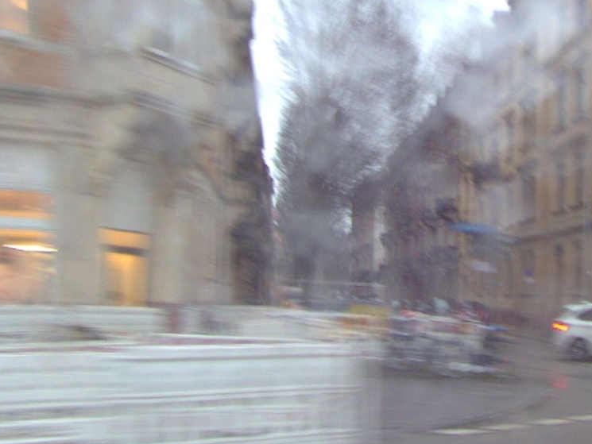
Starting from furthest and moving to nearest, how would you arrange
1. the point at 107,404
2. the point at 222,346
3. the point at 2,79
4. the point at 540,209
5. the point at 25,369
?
the point at 540,209
the point at 2,79
the point at 222,346
the point at 25,369
the point at 107,404

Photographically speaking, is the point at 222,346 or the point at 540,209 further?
the point at 540,209

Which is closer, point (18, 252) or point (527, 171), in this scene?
point (18, 252)

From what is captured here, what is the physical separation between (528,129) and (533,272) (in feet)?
24.0

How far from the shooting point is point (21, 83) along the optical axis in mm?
15825

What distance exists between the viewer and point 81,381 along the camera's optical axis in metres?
6.72

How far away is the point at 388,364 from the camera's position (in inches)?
658

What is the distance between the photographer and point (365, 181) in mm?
16611

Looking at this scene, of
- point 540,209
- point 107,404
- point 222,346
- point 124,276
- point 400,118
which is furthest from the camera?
point 540,209

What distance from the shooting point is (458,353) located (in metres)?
18.1

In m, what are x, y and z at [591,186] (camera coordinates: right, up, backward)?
(11.85, 1.41, -30.35)

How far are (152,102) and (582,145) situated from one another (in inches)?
849

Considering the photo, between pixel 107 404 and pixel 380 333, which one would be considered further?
pixel 380 333

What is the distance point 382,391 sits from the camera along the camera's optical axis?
16.5 metres

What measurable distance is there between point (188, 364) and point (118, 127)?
10163mm

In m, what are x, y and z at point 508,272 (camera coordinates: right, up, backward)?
(10.37, -2.32, -37.09)

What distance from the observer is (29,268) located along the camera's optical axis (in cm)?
741

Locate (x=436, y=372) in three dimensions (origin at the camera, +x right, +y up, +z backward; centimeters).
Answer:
(267, -275, -1447)

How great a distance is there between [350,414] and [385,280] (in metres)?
8.97

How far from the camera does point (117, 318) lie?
769 centimetres

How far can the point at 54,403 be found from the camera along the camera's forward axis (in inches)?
251

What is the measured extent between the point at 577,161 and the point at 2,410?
101ft

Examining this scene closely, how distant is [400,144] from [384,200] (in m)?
1.60
